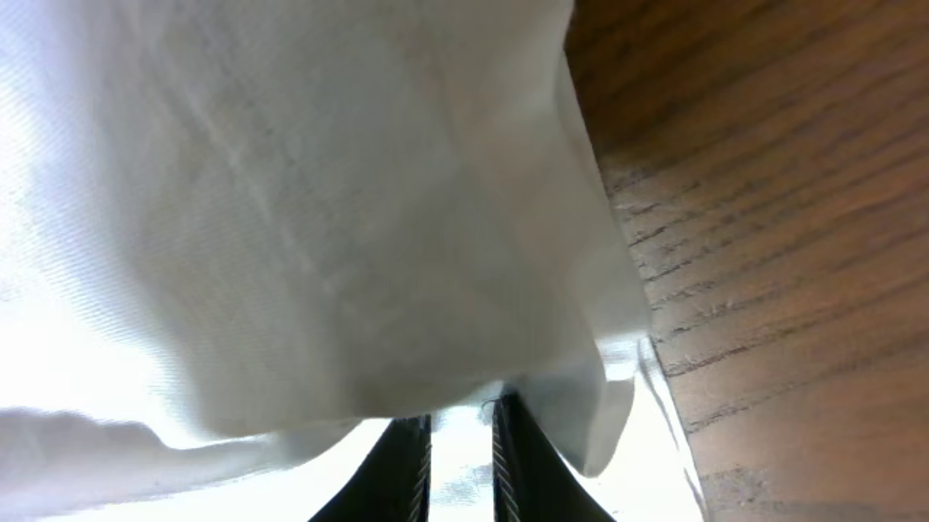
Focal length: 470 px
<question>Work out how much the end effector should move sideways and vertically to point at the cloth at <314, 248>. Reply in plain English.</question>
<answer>Aiming the tool tip at the cloth at <314, 248> without moving forward requires 0.023 metres to the left and 0.041 metres up.</answer>
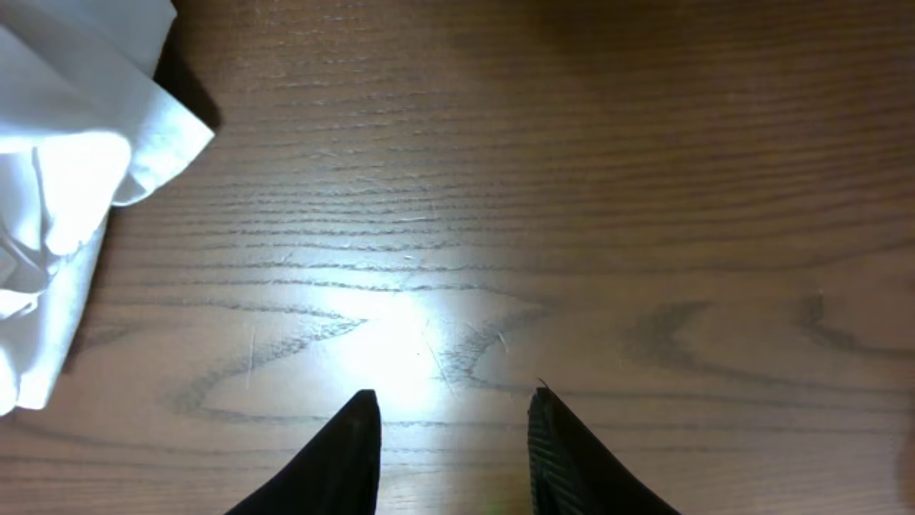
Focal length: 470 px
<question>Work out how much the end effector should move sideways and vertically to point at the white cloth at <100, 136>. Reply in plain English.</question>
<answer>Aiming the tool tip at the white cloth at <100, 136> without moving forward requires 0.131 metres to the left and 0.041 metres up.</answer>
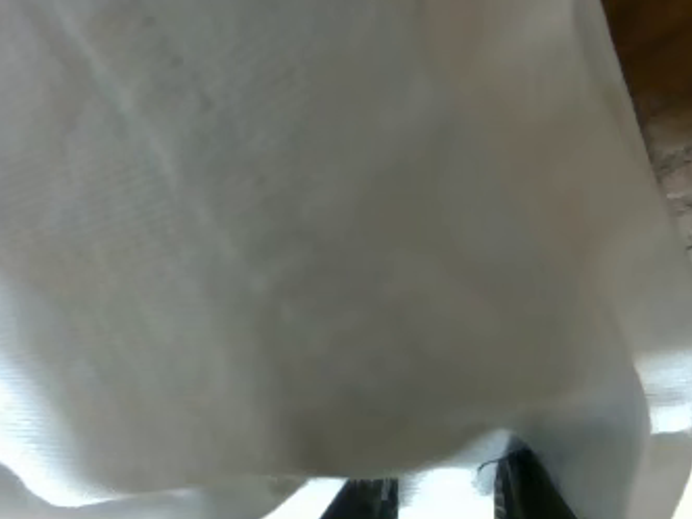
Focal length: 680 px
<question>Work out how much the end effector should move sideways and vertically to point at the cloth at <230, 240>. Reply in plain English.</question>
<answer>Aiming the tool tip at the cloth at <230, 240> without moving forward requires 0.025 metres to the left and 0.040 metres up.</answer>
